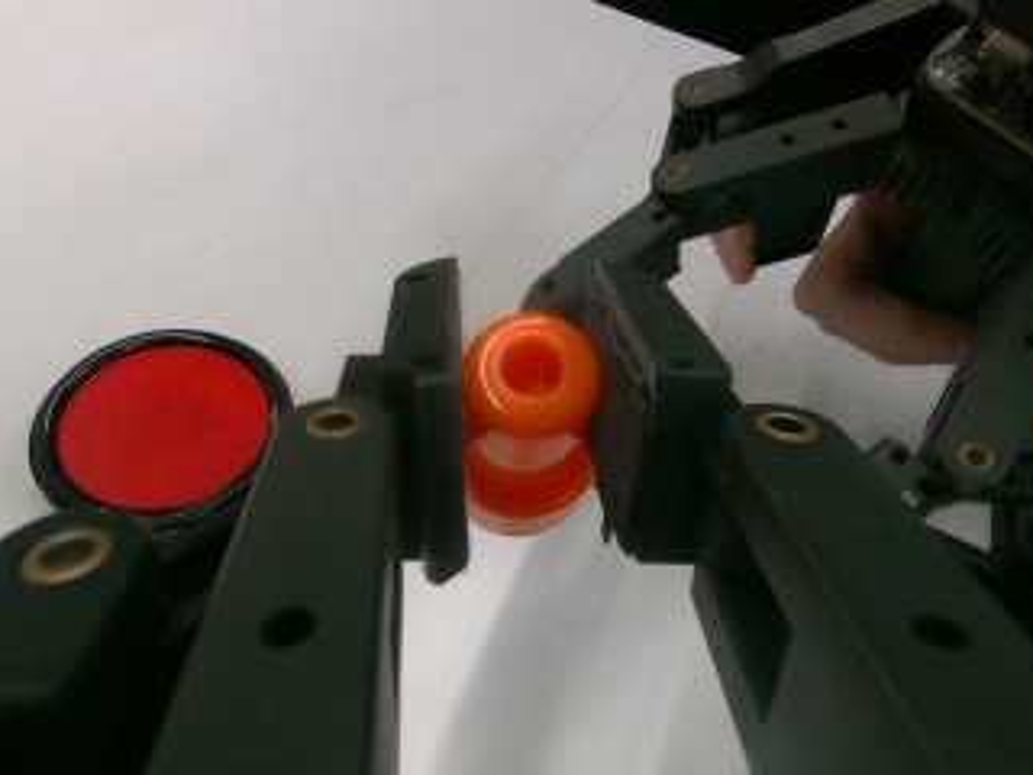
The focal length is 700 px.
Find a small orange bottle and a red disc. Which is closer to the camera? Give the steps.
Small orange bottle: at (534, 379), depth ≈ 10.8 cm
Red disc: at (163, 431), depth ≈ 19.2 cm
Compare the depths: 10.8 < 19.2
Answer: small orange bottle
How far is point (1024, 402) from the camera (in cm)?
11.8
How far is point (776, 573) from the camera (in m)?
0.066
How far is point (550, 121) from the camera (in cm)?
34.7
